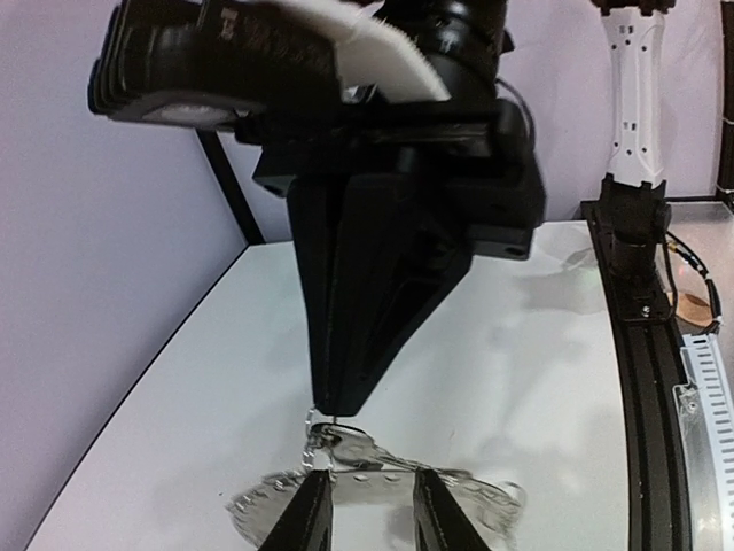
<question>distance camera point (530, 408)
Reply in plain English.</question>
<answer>0.360 m or so.</answer>
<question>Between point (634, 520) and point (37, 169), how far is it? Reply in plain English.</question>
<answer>approx 0.841 m</answer>
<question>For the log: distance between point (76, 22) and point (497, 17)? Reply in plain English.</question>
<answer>Close to 0.716 m.</answer>
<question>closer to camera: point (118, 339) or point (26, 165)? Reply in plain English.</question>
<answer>point (26, 165)</answer>
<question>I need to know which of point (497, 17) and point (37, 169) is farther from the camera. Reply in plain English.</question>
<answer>The more distant is point (37, 169).</answer>
